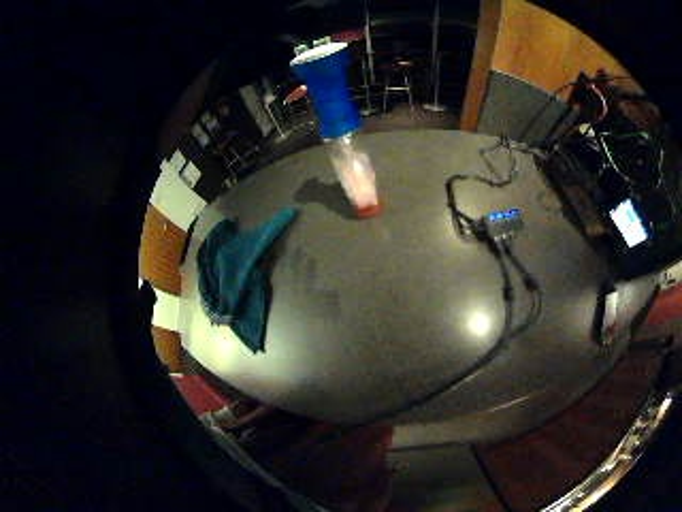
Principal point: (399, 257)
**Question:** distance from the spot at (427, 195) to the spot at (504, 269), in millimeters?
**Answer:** ~189 millimeters.

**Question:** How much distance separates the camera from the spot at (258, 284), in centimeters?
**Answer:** ~25.6 centimeters.

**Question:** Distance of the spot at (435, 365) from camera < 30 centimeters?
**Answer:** Yes.

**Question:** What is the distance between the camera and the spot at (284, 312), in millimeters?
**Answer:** ~255 millimeters.

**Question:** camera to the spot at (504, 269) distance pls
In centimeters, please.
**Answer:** ~25.1 centimeters.

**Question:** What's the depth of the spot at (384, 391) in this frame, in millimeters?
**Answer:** ~203 millimeters.

